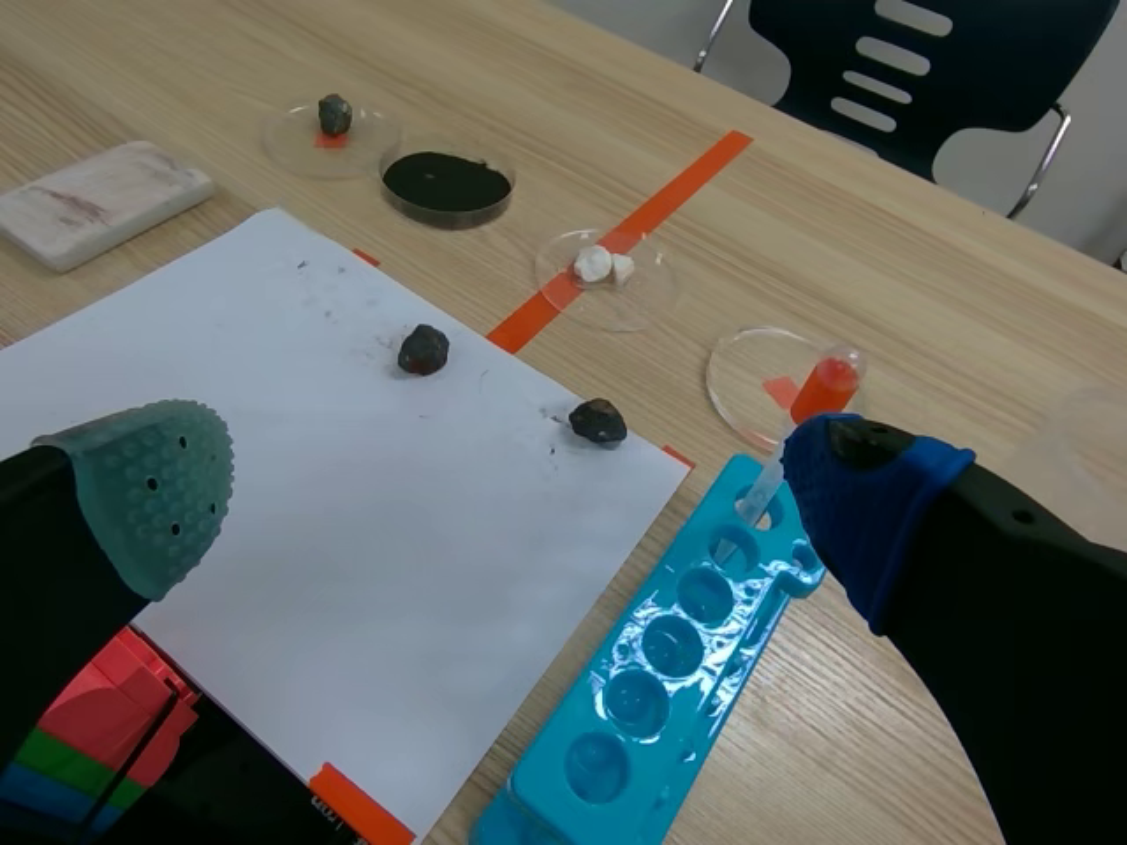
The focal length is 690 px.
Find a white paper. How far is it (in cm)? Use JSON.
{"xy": [425, 536], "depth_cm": 30.8}
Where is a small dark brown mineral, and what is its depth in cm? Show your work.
Position in the image: (425, 351)
Edge pixels: (414, 373), (436, 329)
Apparent size = sqrt((436 - 414)^2 + (373 - 329)^2) = 49 px
Actual size: about 2.5 cm
Depth = focal length * actual size / apparent size = 690 * 2.5 / 49 = 35.2 cm
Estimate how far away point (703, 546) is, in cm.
24.3
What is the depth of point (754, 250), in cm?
47.4
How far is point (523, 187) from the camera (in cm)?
47.7
